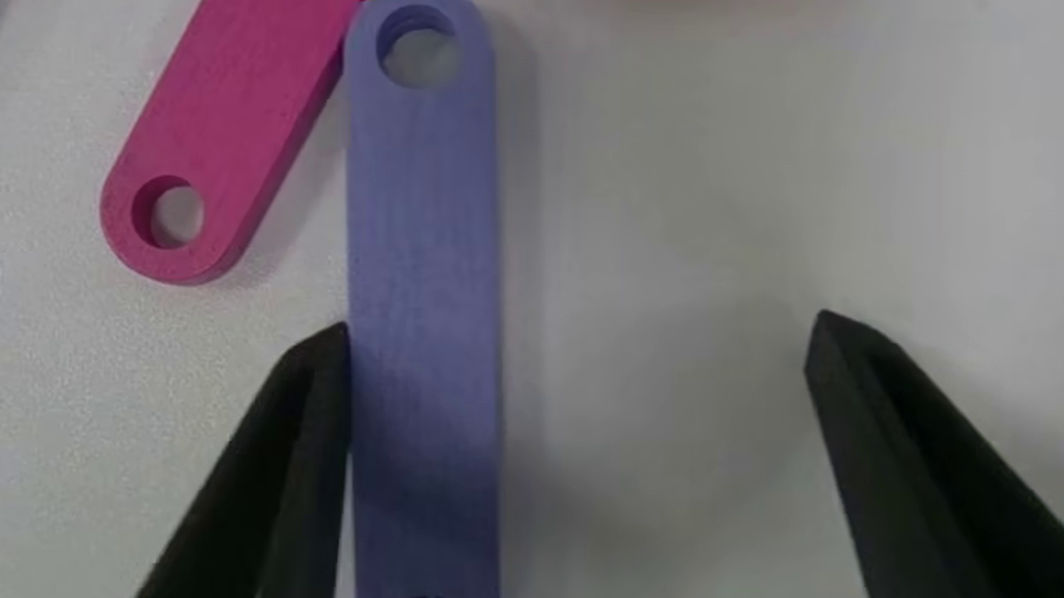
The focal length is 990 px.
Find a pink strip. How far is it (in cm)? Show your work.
Pixel: (261, 55)
Edges: (197, 9), (333, 83)
Span in pixels = √((333 - 197)² + (83 - 9)²) = 155 px
Physical span ≈ 1.7 cm
Distance from the camera = focal length × physical span / span in pixels = 990 × 1.7 / 155 = 10.9 cm
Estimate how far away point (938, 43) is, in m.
0.11
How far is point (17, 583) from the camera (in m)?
0.12
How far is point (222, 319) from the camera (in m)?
0.12
